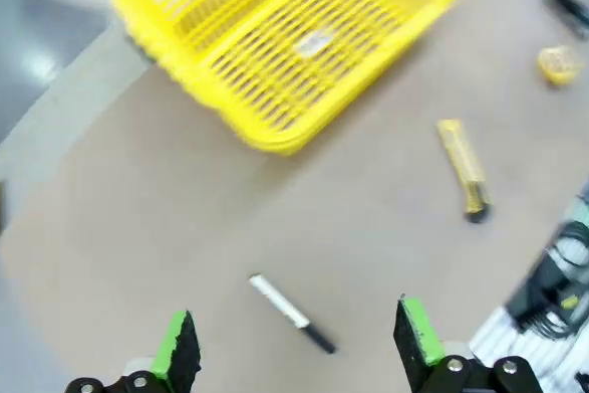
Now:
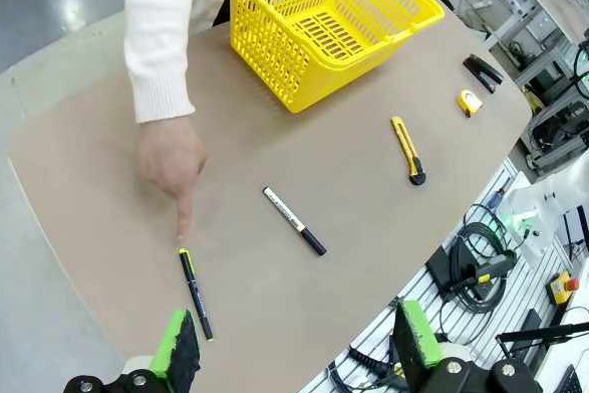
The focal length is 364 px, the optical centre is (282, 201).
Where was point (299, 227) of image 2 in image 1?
[299, 323]
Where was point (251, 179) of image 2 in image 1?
[236, 263]
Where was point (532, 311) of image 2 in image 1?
out of view
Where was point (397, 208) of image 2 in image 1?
[446, 265]
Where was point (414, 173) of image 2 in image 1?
[473, 208]
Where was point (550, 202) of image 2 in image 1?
out of view
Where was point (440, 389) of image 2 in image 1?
on the gripper
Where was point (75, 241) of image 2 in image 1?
[71, 350]
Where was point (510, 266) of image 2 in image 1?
out of view
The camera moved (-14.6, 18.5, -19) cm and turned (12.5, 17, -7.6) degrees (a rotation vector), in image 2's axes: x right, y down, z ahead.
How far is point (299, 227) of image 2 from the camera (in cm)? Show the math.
In image 1: (299, 323)
Lens distortion: small
Without the rotation = (299, 323) rotated by (-12.5, -17, 7.6) degrees = (160, 421)
Shift in y = 421 - 227 = 194 px
Pixels from centre = 421 - 201 = 220 px
Depth = (focal length · move down - pixels from centre · move ahead) / shift = (364 · 18.5 - 220 · (-19)) / 194 = (6734 - (-4180)) / 194 = 10914 / 194 = 56.3 cm
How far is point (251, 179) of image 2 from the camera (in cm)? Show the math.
In image 1: (236, 263)
Lens distortion: small
Without the rotation = (236, 263) rotated by (-12.5, -17, 7.6) degrees = (96, 344)
Shift in y = 344 - 179 = 165 px
Pixels from centre = 344 - 201 = 143 px
Depth = (focal length · move down - pixels from centre · move ahead) / shift = (364 · 18.5 - 143 · (-19)) / 165 = (6734 - (-2717)) / 165 = 9451 / 165 = 57.3 cm
